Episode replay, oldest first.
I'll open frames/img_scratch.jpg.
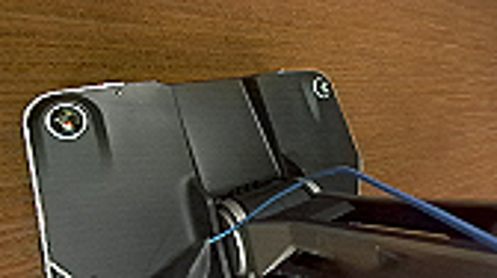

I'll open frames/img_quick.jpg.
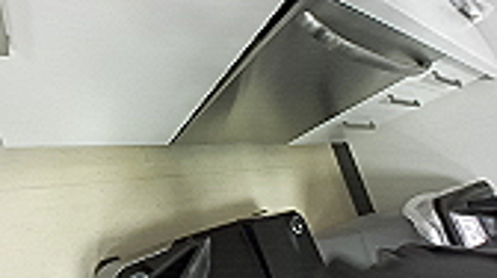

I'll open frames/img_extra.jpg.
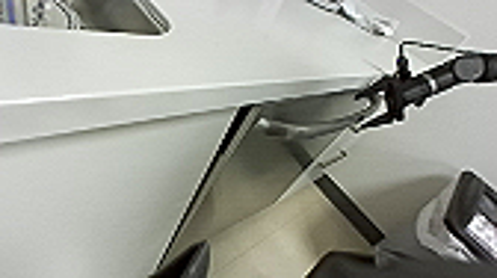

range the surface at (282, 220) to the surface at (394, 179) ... 61.9 cm
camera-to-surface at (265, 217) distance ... 135.3 cm
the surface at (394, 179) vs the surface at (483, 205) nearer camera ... the surface at (483, 205)
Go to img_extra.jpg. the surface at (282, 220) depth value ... 138.8 cm
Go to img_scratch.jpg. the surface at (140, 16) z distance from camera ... 74.7 cm
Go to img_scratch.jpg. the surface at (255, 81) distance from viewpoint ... 59.8 cm
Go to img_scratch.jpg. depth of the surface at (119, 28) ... 70.3 cm
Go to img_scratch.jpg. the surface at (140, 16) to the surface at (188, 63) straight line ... 22.4 cm
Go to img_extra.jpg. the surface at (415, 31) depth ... 115.6 cm
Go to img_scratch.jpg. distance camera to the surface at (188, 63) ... 67.5 cm
